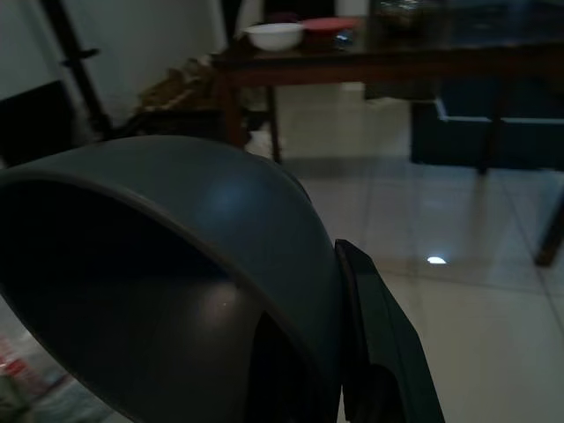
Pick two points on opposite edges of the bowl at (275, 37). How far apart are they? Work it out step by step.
Actual size ~ 13.5 cm
Edges: (248, 37), (302, 37)
Size in pixels = 302 - 248 = 54 px
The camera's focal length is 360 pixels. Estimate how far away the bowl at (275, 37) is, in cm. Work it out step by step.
Depth = focal length * actual size / size in pixels = 360 * 13.5 / 54 = 90.0 cm
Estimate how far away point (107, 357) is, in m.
0.110
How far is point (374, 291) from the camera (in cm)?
7.5
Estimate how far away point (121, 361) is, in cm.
11.2
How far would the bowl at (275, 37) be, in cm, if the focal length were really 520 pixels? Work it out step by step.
Depth = focal length * actual size / size in pixels = 520 * 13.5 / 54 = 130.0 cm
